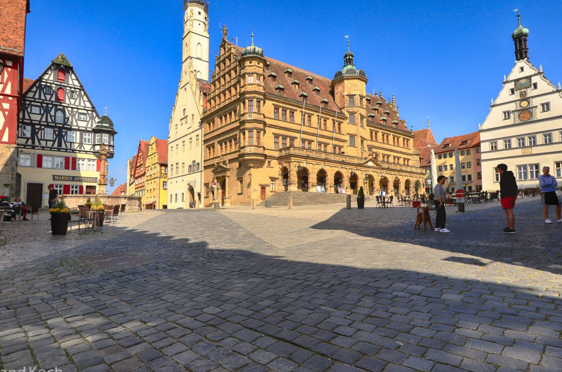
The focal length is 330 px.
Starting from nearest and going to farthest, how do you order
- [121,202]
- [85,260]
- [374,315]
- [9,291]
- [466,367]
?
1. [466,367]
2. [374,315]
3. [9,291]
4. [85,260]
5. [121,202]

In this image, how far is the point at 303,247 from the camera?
8.49m

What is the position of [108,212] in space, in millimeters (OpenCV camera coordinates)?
(-10380, 1604, 19465)

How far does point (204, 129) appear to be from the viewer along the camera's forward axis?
47304mm

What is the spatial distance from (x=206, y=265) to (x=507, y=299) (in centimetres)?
503

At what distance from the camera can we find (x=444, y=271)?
17.8 feet

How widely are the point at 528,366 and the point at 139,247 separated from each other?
8.60 meters

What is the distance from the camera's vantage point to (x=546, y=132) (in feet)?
139

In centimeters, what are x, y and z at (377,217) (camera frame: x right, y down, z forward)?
(497, 162, 1682)

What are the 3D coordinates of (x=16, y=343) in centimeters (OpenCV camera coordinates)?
(-247, 147, 297)

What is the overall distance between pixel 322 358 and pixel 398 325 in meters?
1.05

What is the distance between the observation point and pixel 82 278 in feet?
18.4

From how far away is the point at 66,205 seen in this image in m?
25.4

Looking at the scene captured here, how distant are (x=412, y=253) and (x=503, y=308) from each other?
354 centimetres

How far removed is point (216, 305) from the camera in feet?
13.1

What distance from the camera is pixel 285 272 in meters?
5.72

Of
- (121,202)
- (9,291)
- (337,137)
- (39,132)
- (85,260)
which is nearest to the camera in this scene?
(9,291)

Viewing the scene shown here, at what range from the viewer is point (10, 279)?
217 inches

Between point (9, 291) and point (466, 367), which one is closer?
point (466, 367)

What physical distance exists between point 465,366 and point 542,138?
52538mm

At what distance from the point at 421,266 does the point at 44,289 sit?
6.24m

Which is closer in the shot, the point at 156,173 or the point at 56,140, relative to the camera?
the point at 56,140

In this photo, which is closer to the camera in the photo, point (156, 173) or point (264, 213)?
point (264, 213)
